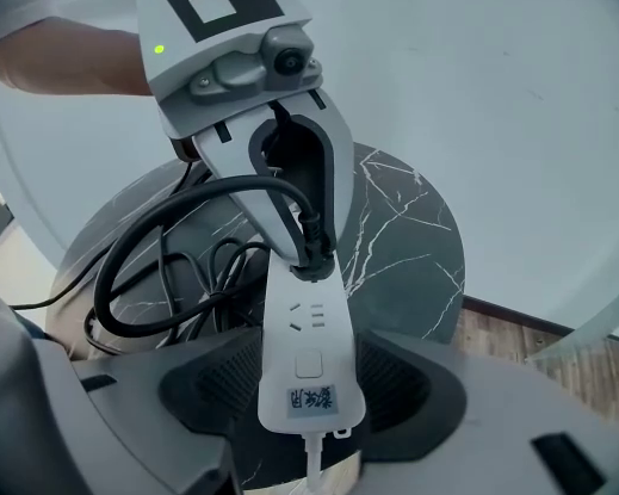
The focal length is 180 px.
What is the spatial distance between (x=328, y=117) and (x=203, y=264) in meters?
0.181

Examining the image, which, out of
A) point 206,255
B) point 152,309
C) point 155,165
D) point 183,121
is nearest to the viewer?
point 183,121

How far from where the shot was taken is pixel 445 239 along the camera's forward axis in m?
0.191

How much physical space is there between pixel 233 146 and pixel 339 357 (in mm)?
129

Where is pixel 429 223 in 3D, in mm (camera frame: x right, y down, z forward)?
(160, -31, 212)

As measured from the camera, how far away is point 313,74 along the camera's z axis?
0.085 metres

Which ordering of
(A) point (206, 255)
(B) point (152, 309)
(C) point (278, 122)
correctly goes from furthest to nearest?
1. (A) point (206, 255)
2. (B) point (152, 309)
3. (C) point (278, 122)

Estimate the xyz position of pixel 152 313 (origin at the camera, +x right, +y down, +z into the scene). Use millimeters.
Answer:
(-150, 64, 135)

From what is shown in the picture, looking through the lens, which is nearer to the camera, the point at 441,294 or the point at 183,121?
the point at 183,121

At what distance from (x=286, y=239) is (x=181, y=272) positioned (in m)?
0.141

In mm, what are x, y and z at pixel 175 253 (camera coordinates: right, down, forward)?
(-156, 8, 183)

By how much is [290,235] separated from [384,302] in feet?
0.322

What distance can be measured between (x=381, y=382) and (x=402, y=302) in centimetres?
9.1

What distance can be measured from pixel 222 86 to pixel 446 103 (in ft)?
1.941

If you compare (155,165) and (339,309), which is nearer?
(339,309)

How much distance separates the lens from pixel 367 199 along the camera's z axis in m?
0.249

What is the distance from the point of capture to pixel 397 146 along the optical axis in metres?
0.471

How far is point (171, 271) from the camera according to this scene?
170 mm

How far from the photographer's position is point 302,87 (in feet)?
0.295

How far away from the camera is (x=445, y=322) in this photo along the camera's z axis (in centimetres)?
12.4

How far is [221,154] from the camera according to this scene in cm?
8.3

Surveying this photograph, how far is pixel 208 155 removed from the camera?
0.265 ft

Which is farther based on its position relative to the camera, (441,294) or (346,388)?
(441,294)
